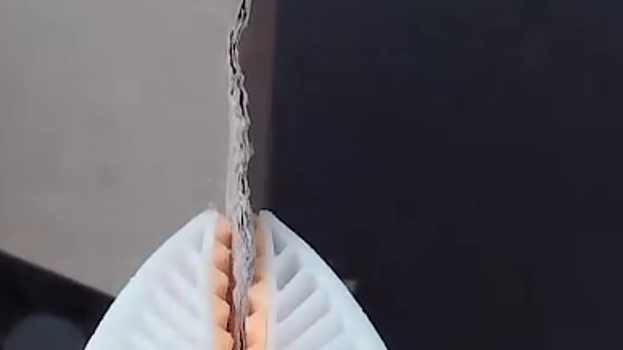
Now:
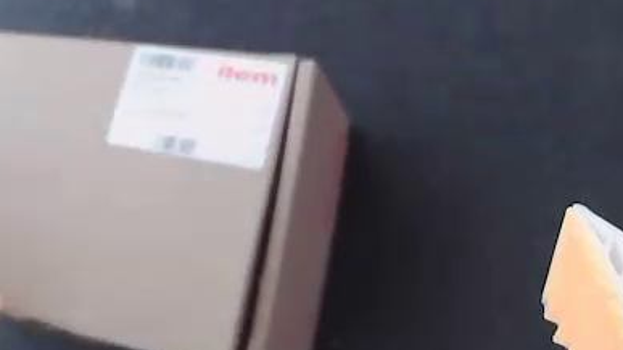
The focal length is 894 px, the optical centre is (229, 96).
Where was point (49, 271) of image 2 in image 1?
out of view
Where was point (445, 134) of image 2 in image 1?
[495, 339]
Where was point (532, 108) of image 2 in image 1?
out of view
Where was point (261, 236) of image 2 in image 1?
out of view
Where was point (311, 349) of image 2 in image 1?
out of view
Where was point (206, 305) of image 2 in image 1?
out of view
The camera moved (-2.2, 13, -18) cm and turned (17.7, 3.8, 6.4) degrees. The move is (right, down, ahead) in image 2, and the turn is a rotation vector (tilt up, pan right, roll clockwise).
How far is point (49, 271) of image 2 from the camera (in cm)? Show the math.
In image 1: out of view, so can't triangulate
Depth ≈ 35.8 cm
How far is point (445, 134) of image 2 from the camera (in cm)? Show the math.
In image 1: (495, 339)
Lens distortion: too large to triangulate
Depth ≈ 41.7 cm
